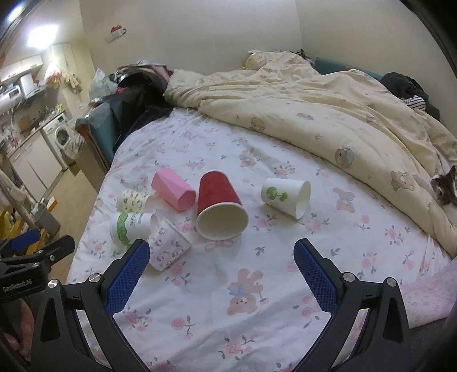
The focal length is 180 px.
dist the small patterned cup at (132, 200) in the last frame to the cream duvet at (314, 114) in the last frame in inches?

approximately 21 in

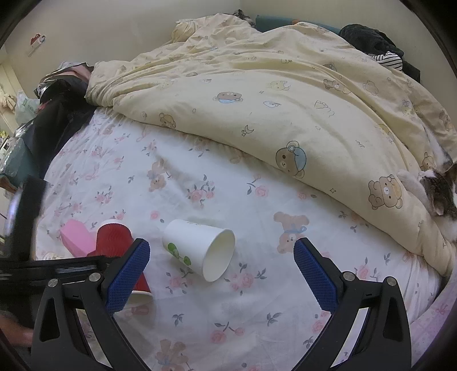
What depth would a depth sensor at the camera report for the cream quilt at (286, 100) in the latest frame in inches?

approximately 11 in

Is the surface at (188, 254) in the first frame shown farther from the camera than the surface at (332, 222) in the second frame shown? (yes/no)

yes

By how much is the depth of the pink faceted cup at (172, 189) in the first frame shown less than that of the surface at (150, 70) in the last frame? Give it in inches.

7 in

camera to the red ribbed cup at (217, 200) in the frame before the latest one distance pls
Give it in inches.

approximately 10 in

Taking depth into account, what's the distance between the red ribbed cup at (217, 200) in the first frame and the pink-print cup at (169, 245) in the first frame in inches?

approximately 4 in

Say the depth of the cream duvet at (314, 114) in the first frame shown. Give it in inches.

approximately 17 in

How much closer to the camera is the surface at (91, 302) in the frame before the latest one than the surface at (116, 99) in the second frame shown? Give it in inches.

17 in

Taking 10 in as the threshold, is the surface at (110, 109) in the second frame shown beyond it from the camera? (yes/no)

yes

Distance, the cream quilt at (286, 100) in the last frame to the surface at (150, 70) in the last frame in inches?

approximately 21 in

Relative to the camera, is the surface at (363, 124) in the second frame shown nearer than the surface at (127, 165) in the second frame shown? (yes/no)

yes

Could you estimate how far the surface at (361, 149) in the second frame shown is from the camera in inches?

approximately 8 in

